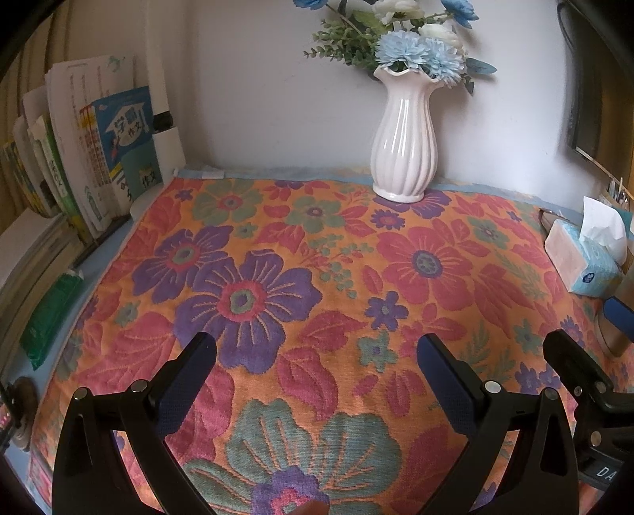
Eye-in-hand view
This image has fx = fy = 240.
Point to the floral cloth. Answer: x=325, y=285
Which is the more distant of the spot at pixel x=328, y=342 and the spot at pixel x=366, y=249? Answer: the spot at pixel x=366, y=249
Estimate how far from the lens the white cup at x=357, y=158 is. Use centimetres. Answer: I don't see any white cup in this image.
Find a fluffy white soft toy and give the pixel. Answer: I can't tell, because I don't see any fluffy white soft toy.
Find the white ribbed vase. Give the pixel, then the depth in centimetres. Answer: x=404, y=139, 23.0 cm
